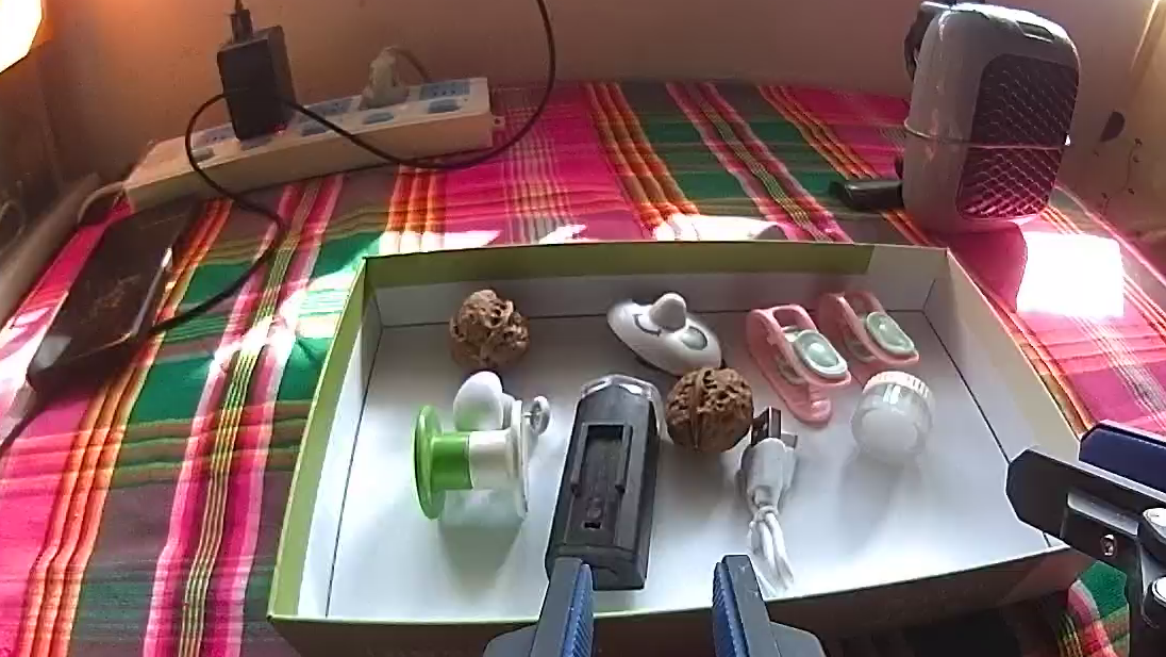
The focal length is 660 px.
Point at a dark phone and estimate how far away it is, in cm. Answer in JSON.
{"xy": [107, 297], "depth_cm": 24.6}
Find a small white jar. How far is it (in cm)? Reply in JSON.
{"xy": [893, 416], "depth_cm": 20.6}
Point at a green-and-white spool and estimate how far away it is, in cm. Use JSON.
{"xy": [468, 457], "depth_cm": 17.9}
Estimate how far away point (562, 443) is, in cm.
21.6
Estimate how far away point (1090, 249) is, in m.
0.36
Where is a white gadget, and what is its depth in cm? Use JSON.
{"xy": [666, 334], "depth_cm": 22.4}
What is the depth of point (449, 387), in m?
0.23
